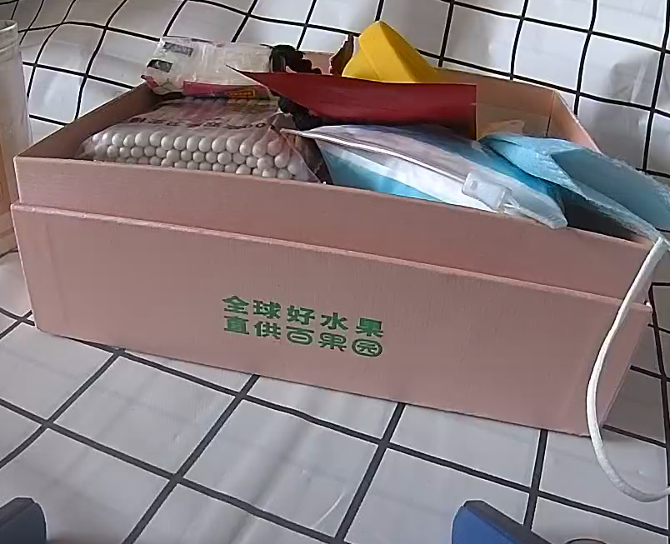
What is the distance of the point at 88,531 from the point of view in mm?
147

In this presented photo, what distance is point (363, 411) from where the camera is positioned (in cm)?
19.5

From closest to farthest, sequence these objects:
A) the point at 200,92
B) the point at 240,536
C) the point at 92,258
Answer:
1. the point at 240,536
2. the point at 92,258
3. the point at 200,92

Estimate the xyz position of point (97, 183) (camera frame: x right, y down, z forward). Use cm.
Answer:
(-7.1, -2.9, 17.9)

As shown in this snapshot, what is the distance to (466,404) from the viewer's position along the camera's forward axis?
0.194 metres

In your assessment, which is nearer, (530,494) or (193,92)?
(530,494)

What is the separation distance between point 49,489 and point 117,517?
0.024 meters

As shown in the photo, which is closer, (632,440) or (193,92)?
(632,440)

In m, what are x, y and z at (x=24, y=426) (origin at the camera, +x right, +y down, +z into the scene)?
(-0.099, 0.048, 0.177)

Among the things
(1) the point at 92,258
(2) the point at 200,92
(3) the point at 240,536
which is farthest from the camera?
(2) the point at 200,92

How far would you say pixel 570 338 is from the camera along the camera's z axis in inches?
6.82

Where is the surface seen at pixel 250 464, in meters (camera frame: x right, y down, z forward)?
(-0.024, 0.056, 0.174)

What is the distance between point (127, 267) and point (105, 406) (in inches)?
1.80

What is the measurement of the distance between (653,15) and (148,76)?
0.280 m

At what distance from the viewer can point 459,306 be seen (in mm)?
175

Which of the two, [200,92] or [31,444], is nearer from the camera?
[31,444]

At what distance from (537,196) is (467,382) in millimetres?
62

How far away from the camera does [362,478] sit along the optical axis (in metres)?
0.173

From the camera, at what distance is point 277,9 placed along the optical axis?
1.305 feet

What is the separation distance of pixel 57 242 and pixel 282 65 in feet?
0.382

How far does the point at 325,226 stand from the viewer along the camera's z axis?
172 mm

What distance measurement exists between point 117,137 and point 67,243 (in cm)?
4.4

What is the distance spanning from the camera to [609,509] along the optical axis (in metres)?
0.171
